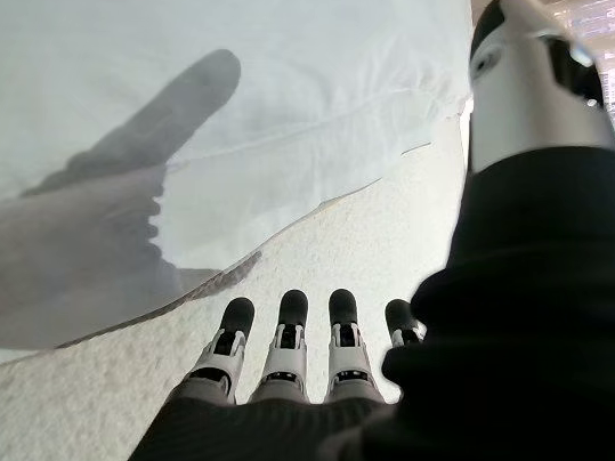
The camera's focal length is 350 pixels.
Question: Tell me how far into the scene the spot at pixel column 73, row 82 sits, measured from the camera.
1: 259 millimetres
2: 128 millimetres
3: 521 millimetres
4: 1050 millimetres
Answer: 2

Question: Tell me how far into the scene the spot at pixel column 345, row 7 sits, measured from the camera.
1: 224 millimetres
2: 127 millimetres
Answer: 1

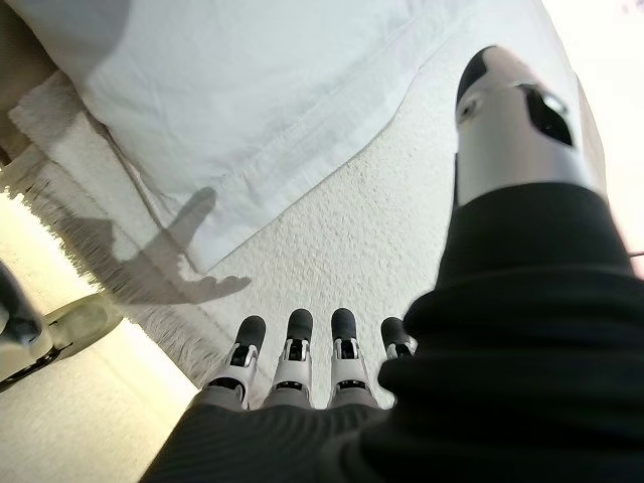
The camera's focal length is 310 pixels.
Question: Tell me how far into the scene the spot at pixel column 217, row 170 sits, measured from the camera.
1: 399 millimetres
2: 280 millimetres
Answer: 2

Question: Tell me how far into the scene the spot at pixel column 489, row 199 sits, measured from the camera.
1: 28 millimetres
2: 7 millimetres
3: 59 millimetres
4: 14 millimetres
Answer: 3

